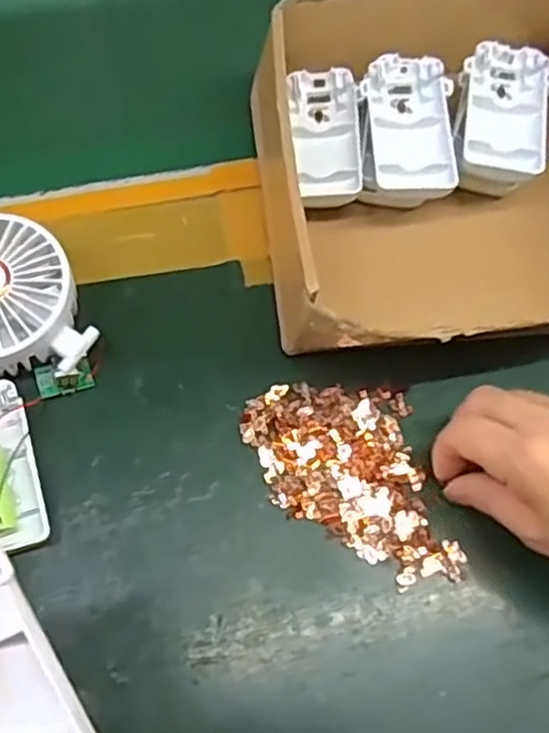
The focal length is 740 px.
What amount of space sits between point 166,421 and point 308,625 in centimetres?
13.2

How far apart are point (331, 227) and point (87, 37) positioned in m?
0.239

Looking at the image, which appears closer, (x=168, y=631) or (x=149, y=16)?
(x=168, y=631)

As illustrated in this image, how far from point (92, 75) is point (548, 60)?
0.300 meters

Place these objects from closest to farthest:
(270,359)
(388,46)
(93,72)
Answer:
(270,359) → (388,46) → (93,72)

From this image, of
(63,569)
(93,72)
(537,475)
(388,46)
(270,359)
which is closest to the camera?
(537,475)

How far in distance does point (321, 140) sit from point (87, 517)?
0.853ft

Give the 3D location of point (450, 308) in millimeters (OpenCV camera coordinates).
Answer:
(104, -34, 455)

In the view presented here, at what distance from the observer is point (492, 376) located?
42.5 centimetres

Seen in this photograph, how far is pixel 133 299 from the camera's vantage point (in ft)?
1.427

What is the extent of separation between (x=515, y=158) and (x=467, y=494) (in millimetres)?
192

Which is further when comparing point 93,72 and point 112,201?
point 93,72

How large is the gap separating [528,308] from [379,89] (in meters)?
0.158

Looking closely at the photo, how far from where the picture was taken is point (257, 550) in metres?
0.381

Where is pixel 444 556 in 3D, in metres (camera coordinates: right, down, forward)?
(0.087, 0.098, 0.382)

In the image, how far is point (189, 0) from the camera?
538mm

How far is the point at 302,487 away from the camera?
0.393 m

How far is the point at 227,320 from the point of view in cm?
43.4

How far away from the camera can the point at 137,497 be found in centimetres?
38.8

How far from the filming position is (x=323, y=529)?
386mm

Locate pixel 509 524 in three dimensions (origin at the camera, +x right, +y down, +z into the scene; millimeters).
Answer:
(111, 76, 357)

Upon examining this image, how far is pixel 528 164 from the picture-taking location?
0.433 meters

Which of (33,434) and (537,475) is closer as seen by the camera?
(537,475)
